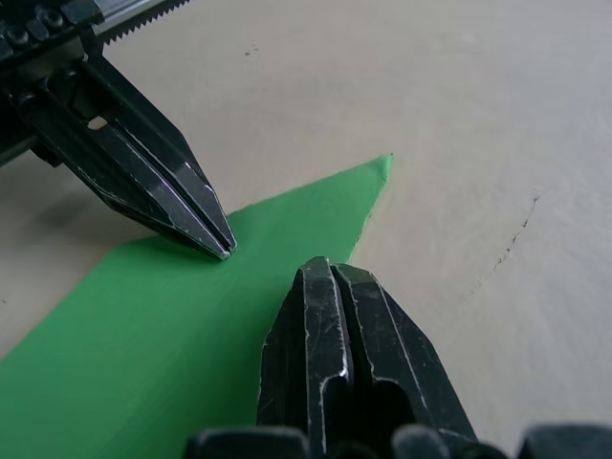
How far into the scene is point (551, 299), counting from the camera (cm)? 10.1 cm
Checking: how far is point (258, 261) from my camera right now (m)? 0.120 m
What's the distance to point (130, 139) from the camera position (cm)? 11.7 cm
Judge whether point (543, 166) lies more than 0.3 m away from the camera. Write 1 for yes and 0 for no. 0
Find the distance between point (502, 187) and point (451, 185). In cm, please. 1.6 cm
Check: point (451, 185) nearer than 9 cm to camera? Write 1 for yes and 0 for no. 0
